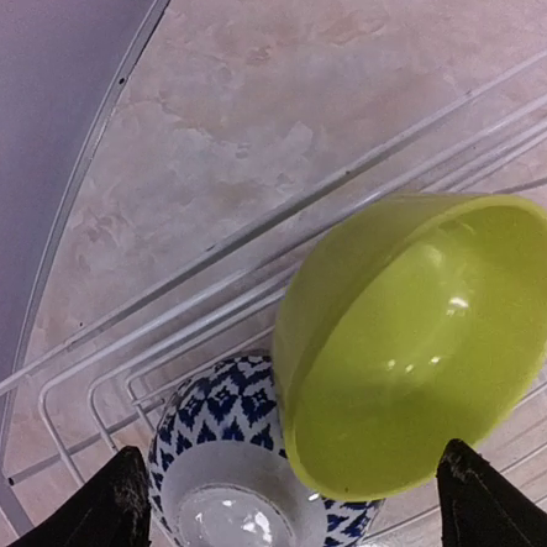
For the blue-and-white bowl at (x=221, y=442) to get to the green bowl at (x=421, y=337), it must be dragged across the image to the right.
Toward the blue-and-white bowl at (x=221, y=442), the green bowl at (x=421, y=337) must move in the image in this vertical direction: down.
